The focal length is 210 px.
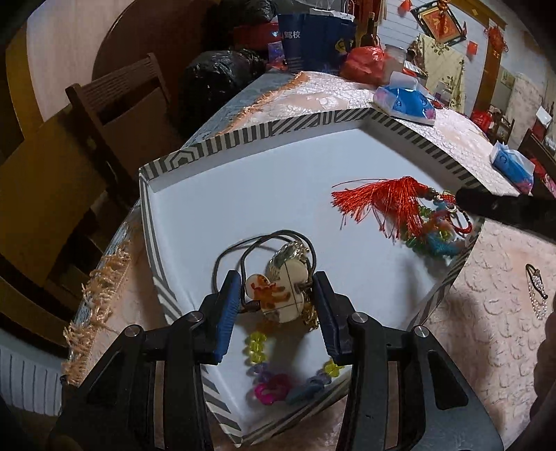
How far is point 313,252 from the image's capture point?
15.2cm

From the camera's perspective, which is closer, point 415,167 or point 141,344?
point 141,344

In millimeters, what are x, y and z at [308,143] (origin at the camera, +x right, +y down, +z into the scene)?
(42, -105, 250)

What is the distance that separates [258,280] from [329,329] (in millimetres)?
54

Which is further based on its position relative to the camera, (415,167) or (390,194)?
(415,167)

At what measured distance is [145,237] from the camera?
0.393 ft

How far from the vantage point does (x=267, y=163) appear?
0.725 feet

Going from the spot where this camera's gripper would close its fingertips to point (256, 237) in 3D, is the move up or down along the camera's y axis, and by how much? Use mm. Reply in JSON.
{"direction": "up", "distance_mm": 27}

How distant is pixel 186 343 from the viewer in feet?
0.209

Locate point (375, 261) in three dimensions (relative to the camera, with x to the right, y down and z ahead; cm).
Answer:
(7.6, 2.6, 14.7)

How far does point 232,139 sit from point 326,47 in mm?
702

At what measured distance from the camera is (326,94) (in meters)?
0.407

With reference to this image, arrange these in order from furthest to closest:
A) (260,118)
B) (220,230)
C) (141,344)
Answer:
(260,118) > (220,230) > (141,344)

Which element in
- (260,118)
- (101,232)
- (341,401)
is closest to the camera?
(341,401)

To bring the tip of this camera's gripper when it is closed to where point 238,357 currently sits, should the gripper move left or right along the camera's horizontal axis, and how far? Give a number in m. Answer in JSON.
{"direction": "left", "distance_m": 0.021}

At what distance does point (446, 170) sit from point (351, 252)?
0.198m

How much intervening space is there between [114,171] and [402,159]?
62.4 cm

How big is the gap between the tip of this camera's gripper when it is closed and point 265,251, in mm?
29

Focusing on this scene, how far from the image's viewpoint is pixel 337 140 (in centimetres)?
25.8

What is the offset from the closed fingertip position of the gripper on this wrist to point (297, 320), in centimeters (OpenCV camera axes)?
(1.4, 2.2, -0.9)

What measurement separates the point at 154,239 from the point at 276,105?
13.16 inches

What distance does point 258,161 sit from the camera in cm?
22.4

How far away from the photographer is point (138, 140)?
491mm

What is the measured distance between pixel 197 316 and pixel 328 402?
8.6cm

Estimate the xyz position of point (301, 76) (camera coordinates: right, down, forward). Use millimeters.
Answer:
(82, -477, 550)

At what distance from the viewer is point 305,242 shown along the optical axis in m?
0.158

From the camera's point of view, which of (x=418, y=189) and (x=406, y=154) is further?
(x=406, y=154)
